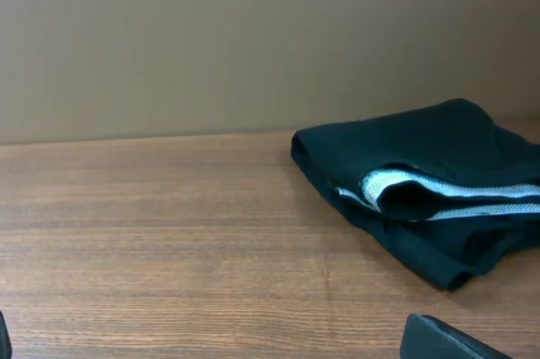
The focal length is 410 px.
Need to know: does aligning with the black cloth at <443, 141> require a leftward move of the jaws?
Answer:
No.
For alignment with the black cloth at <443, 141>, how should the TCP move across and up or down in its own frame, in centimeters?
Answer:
24.3 cm right; 6.9 cm down.
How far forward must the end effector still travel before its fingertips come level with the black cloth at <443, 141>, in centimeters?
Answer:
34.4 cm.
